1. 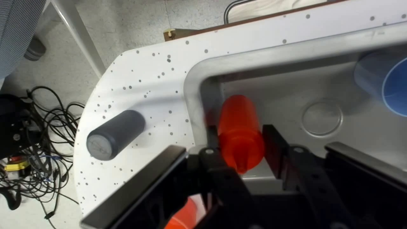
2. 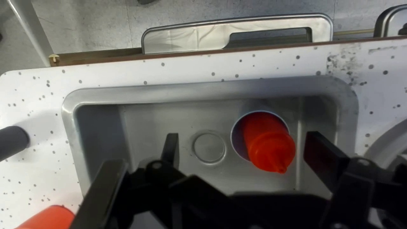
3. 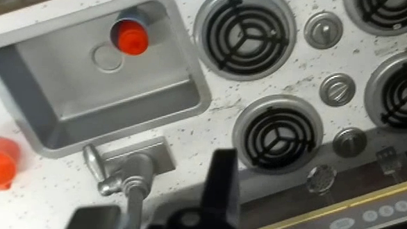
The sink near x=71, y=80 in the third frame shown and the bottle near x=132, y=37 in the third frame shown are 170mm apart.
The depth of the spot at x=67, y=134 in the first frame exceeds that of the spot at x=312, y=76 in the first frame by 734mm.
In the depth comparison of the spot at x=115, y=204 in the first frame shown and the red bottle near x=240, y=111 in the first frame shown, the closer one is the spot at x=115, y=204 in the first frame shown.
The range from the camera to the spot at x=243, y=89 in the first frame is 263mm.
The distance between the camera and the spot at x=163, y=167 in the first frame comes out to 110mm.
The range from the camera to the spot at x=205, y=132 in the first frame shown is 217mm.
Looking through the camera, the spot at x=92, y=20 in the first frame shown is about 797mm away.
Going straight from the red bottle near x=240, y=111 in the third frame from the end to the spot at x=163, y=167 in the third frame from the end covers 93mm.
